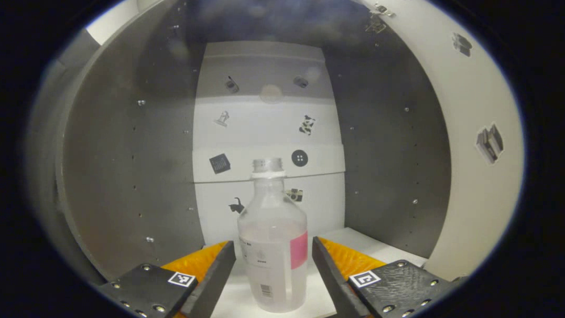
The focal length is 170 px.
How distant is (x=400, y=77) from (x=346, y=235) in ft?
1.308

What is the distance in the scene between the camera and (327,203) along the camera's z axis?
1.341 ft

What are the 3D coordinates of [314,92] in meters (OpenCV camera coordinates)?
(0.093, -0.215, 0.437)

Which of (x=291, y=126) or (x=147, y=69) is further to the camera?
(x=291, y=126)

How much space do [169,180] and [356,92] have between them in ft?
1.424

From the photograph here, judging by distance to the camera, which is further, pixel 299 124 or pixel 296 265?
pixel 299 124

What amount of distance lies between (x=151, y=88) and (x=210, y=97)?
0.769 ft

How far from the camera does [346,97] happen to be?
38.6cm

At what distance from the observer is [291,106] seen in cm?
41.6

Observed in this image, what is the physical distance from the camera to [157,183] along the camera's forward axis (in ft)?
0.578

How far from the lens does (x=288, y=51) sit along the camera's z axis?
1.443ft

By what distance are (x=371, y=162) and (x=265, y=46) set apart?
493 mm

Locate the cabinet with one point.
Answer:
(128,165)

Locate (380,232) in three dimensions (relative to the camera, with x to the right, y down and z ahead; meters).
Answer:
(0.208, 0.175, 0.276)

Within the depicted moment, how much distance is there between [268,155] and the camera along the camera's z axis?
0.386 meters

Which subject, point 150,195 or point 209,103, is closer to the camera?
point 150,195

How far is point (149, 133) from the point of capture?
160 mm

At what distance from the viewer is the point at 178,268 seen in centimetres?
7.4
